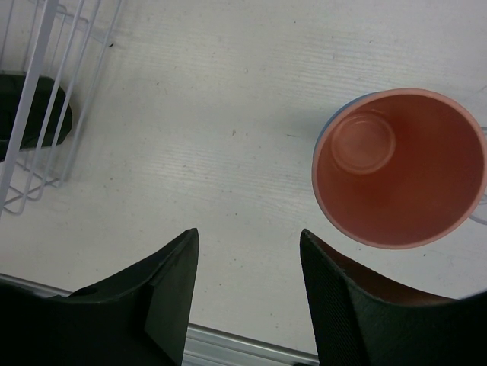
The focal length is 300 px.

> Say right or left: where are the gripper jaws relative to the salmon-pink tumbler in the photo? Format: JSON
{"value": "left"}
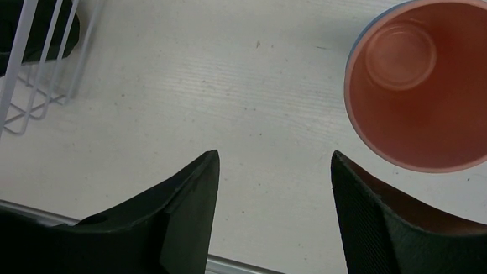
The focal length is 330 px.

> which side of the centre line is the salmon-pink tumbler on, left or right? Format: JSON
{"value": "right"}
